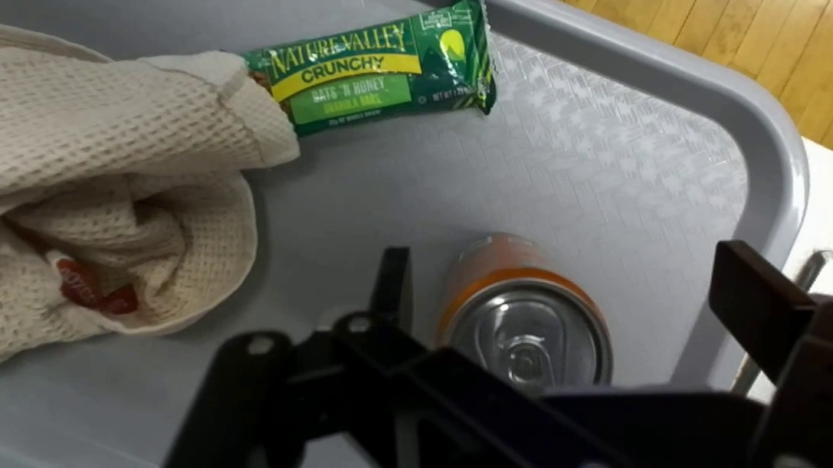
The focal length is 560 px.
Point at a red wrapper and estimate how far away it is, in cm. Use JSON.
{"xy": [79, 284], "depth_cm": 21.4}
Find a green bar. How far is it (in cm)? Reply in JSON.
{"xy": [375, 67], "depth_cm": 24.5}
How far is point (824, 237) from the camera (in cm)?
27.2
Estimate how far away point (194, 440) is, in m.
0.082
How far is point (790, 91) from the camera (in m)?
1.100
